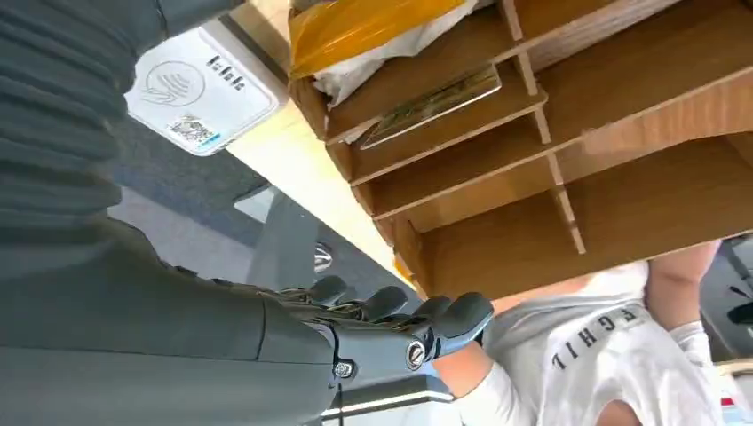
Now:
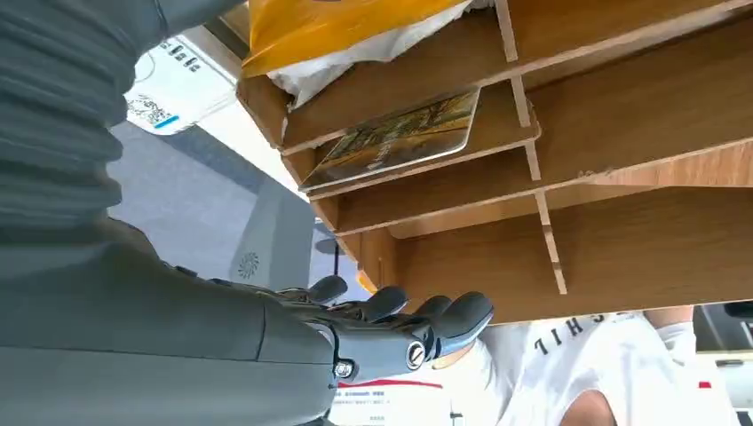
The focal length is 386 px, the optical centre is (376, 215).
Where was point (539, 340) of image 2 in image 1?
[555, 355]
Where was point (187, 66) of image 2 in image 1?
[233, 85]
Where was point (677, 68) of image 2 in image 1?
[646, 42]
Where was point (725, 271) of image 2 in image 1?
[719, 212]
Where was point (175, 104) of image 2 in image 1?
[217, 123]
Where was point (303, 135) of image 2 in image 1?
[345, 124]
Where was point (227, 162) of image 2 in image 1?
[223, 219]
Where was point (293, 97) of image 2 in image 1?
[332, 97]
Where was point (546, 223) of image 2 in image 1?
[560, 183]
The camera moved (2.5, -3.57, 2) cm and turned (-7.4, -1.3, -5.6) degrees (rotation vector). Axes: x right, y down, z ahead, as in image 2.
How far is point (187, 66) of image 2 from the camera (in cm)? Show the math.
In image 1: (233, 85)
Lens distortion: small
With the camera's turn undone = (233, 85) rotated by (7.4, 1.3, 5.6) degrees = (252, 14)
Disparity in x = 252 - 187 = 65 px
Pixels from centre = 252 - 376 = -124 px
Depth = (focal length * move right - pixels from centre * move ahead) / disparity = (386 * 2.5 - (-124) * 2) / 65 = (965 - (-248)) / 65 = 1213 / 65 = 18.7 cm
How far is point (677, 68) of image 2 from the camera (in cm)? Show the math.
In image 1: (646, 42)
Lens distortion: small
With the camera's turn undone = (646, 42) rotated by (7.4, 1.3, 5.6) degrees = (697, 5)
Disparity in y = 5 - 68 = -63 px
Pixels from centre = 5 - 215 = -210 px
Depth = (focal length * move down - pixels from centre * move ahead) / disparity = (386 * (-3.57) - (-210) * 2) / (-63) = (-1378.02 - (-420)) / (-63) = -958.02 / (-63) = 15.2 cm
